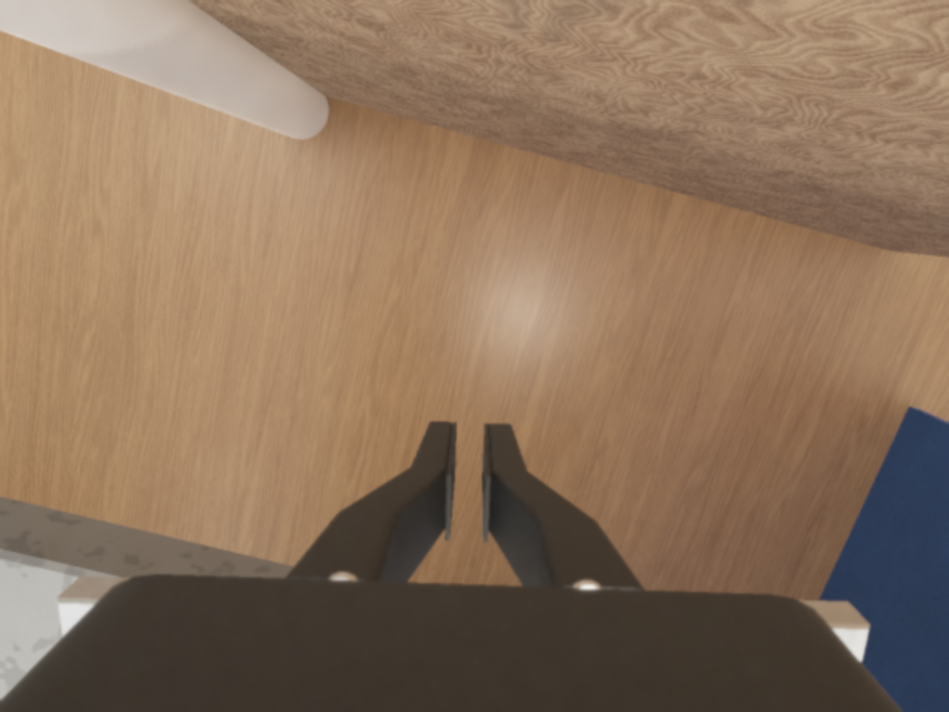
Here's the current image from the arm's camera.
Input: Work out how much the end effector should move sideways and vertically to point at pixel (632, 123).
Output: Right: 13.5 cm, up: 13.9 cm.
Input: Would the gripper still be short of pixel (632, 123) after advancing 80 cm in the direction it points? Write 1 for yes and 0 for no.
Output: 0
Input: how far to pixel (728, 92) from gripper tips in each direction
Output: Right: 15.0 cm, up: 13.4 cm, forward: 22.0 cm.
